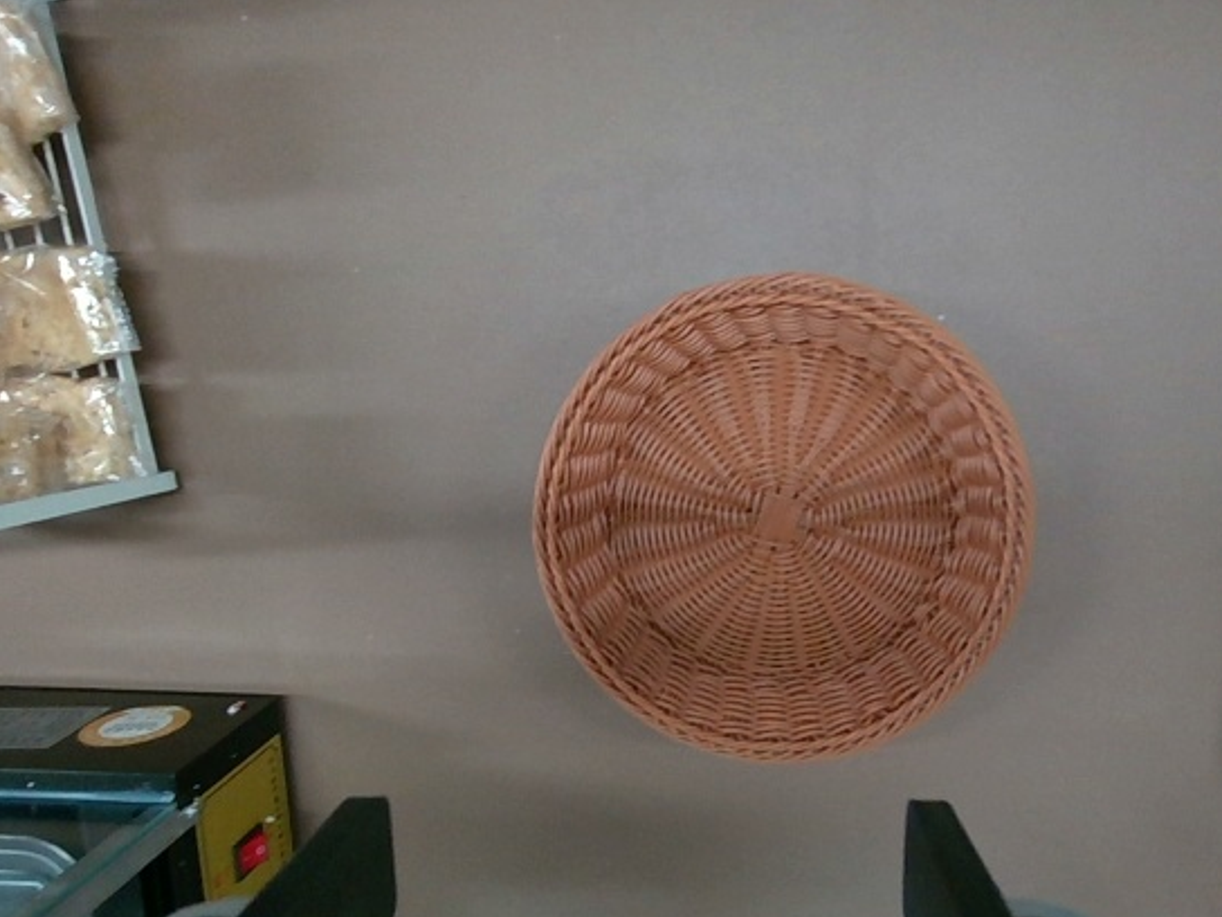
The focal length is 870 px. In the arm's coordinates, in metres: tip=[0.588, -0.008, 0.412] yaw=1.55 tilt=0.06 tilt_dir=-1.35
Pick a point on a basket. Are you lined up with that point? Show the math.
Basket: at (787, 488)
Where the gripper would land: (734, 503)
Error right in the picture ≈ 0.033 m
Error up in the picture ≈ 0.010 m
Picture right, in the arm's axes = (cos(yaw), sin(yaw)) = (cos(1.55), sin(1.55)) = (0.021, 1.000)
Picture up, in the arm's axes = (-sin(yaw), cos(yaw)) = (-1.000, 0.021)
Move = error right × picture right + error up × picture up = 0.033 × (0.021, 1.000) + 0.010 × (-1.000, 0.021) = (-0.009, 0.033) m
Goal = tip + move = (0.588, -0.008) + (-0.009, 0.033) = (0.579, 0.025) m
Distance to move = √((-0.009)² + 0.033²) = 0.034 m
Lined up (within 0.02 m)? 0.034 ≥ 0.02, so no
